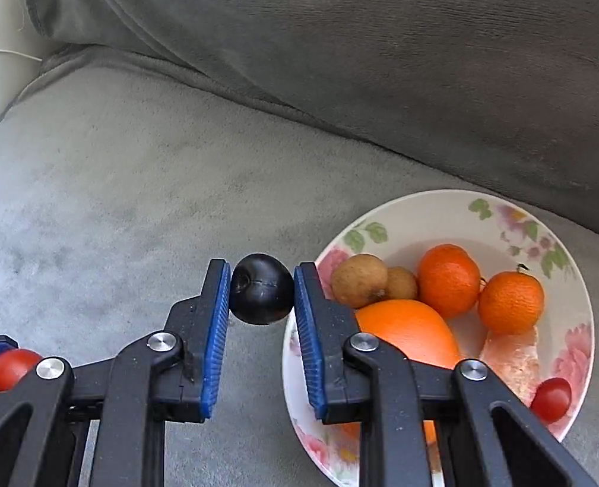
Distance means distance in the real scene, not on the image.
Q1. how far between pixel (x=353, y=70) and pixel (x=400, y=109)
A1. Looks like 4.1 cm.

Q2. At what distance from the camera does pixel (x=378, y=169) appear?
A2. Around 24.9 cm.

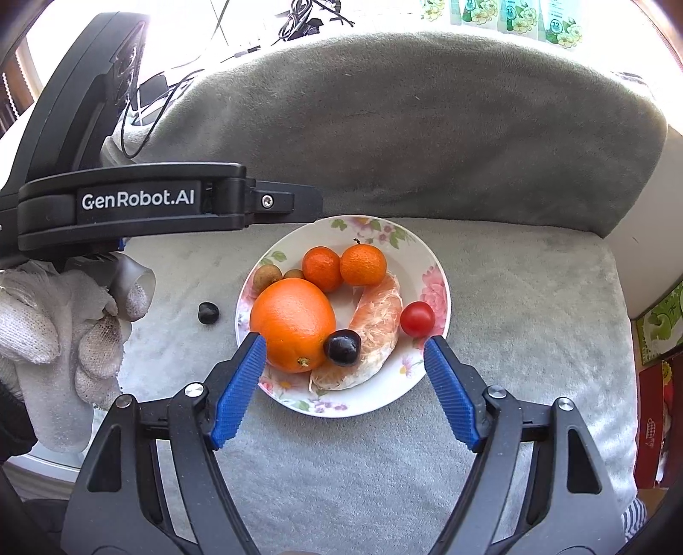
Q3. how far between pixel (x=153, y=100) and pixel (x=410, y=165)
A3. Looks like 38.1 cm.

Q4. At what distance from the camera does pixel (x=353, y=432) appear?
A4. Around 17.4 cm.

